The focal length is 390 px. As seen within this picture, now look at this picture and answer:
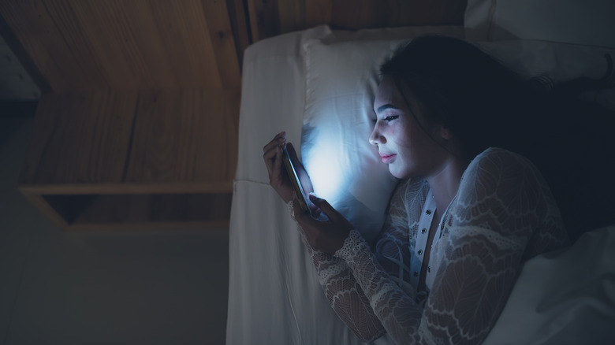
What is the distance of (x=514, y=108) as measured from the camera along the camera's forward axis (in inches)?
38.4

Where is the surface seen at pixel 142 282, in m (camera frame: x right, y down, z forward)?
(-0.67, 0.44, 1.55)

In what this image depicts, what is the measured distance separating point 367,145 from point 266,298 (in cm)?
51

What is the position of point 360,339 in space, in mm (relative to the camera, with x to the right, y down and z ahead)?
(131, 411, 949)

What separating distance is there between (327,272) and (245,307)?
228mm

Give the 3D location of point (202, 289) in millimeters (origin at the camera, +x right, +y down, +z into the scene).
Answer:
(-419, 466, 1534)

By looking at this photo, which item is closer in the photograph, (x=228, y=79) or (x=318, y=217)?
(x=318, y=217)

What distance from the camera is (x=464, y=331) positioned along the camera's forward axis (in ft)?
2.39

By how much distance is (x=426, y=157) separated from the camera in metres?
0.96

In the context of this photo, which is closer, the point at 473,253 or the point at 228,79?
the point at 473,253

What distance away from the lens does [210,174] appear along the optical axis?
1.41 meters

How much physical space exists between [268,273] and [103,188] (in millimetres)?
767

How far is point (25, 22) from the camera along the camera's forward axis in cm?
129

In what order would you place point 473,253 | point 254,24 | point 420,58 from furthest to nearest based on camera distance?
point 254,24 → point 420,58 → point 473,253

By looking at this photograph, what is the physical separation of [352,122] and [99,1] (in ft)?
2.97

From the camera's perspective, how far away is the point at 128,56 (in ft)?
4.72

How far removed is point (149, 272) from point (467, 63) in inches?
54.7

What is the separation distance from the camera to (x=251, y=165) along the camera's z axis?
119 centimetres

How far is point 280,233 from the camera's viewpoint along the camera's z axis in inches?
42.8

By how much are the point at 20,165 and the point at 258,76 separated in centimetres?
140

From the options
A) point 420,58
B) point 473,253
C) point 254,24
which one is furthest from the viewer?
point 254,24

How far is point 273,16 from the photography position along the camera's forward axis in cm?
138

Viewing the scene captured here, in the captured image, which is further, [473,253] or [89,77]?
[89,77]
